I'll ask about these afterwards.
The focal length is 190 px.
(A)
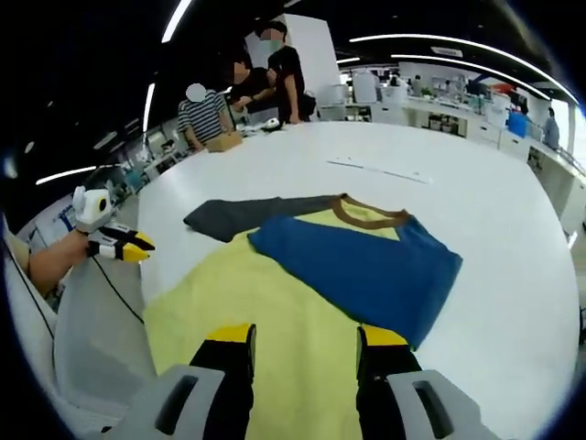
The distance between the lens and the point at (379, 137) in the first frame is sixty-four centimetres.
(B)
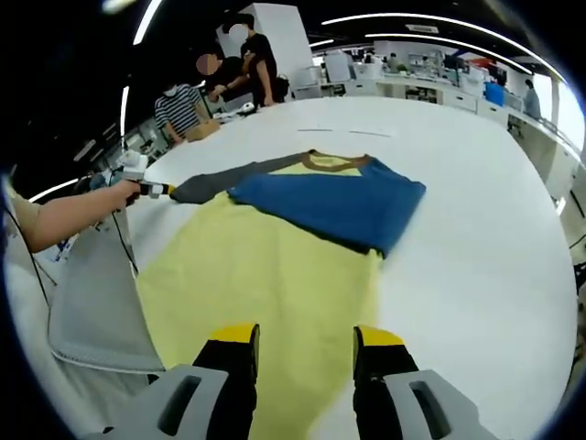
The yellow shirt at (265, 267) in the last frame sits twenty-one centimetres from the camera.
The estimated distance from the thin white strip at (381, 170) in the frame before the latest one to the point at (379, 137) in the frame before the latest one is thirty-two centimetres.
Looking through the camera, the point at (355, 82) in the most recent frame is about one hundred sixty-eight centimetres away.
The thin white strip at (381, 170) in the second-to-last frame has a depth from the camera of forty-three centimetres.
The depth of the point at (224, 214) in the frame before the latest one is forty-one centimetres.
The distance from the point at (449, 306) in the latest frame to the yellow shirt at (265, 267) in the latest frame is twenty centimetres.
